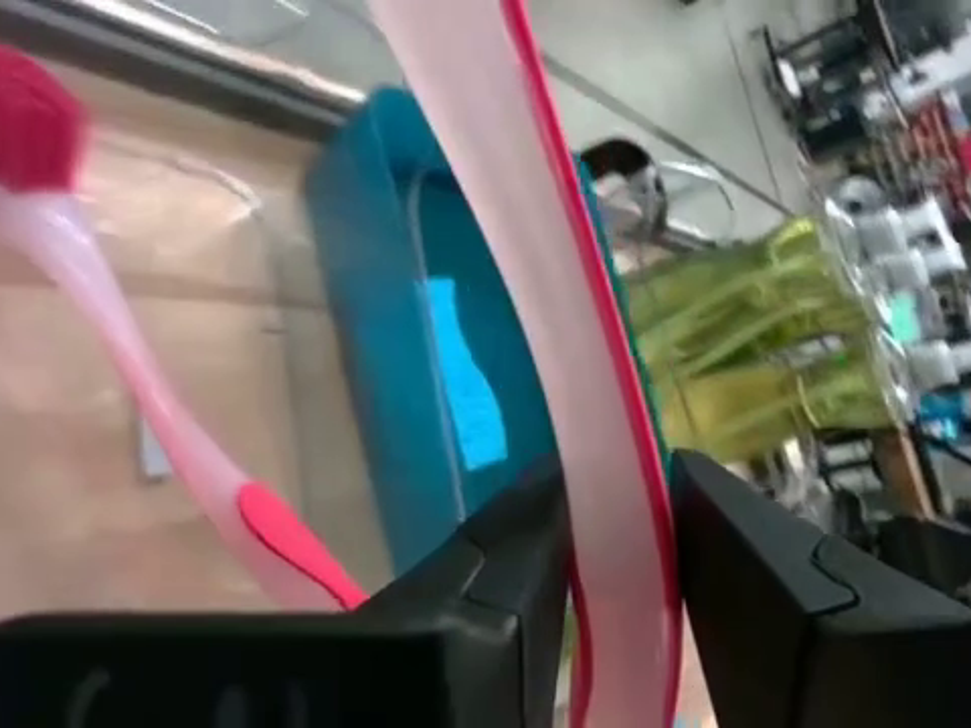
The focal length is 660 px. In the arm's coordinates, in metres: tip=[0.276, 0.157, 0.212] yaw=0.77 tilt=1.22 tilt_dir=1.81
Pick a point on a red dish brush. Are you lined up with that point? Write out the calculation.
Red dish brush: at (1, 118)
Going straight down, the gripper lands at: (88, 633)
Gap right in the picture ~ -0.091 m
Gap up in the picture ~ 0.115 m
Picture right, in the arm's axes = (cos(yaw), sin(yaw)) = (cos(0.77), sin(0.77)) = (0.718, 0.696)
Picture up, in the arm's axes = (-sin(yaw), cos(yaw)) = (-0.696, 0.718)
Move = gap right * picture right + gap up * picture up = -0.091 * (0.718, 0.696) + 0.115 * (-0.696, 0.718) = (-0.145, 0.019) m
New position = tip + move = (0.276, 0.157) + (-0.145, 0.019) = (0.131, 0.176) m
Distance to move = sqrt((-0.145)**2 + 0.019**2) = 0.146 m
Lined up (within 0.02 m)? 0.146 >= 0.02, so no
